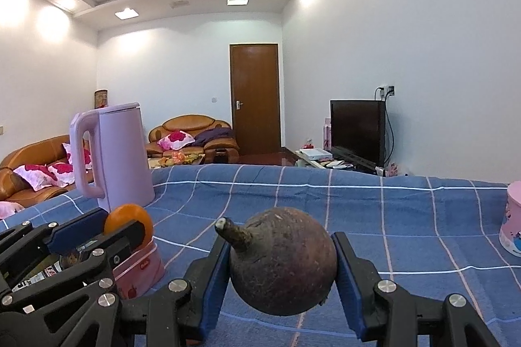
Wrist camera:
Q: between the blue cloth at pixel [429, 233] and the dark purple round fruit which is further from camera
Reply in plain English.
A: The blue cloth is the more distant one.
Q: Width across the dark purple round fruit, please. [mm] Reply in plain English.
A: Maybe 42 mm.
Q: Distance between the orange at pixel [127, 213] and the dark purple round fruit at pixel [282, 255] please
[mm] Reply in plain English.
A: Roughly 124 mm.
